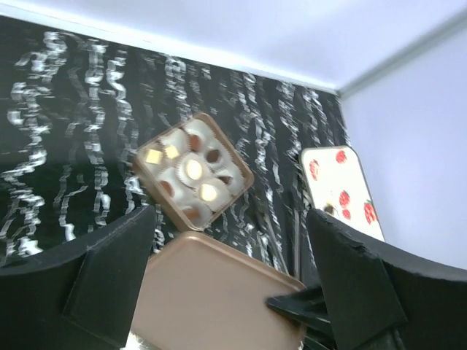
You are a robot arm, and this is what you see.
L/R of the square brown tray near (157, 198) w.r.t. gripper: left
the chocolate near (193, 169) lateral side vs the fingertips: left
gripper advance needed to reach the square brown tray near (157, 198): 9.1 inches
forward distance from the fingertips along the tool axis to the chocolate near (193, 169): 12.1 inches
